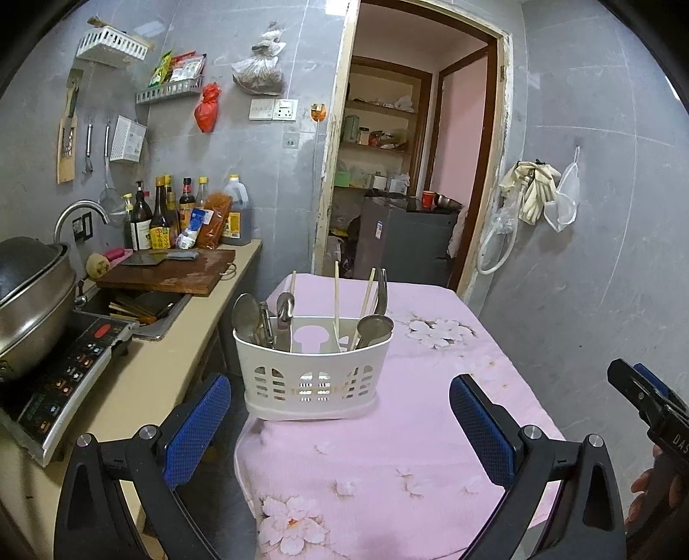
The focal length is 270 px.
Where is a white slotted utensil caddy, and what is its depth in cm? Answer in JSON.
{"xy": [331, 384], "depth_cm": 30.2}
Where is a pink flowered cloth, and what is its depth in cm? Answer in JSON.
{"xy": [393, 483], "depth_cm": 23.7}
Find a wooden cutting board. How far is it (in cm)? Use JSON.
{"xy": [197, 277], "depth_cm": 57.7}
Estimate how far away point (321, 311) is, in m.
0.577
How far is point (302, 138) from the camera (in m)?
0.813
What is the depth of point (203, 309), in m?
0.512
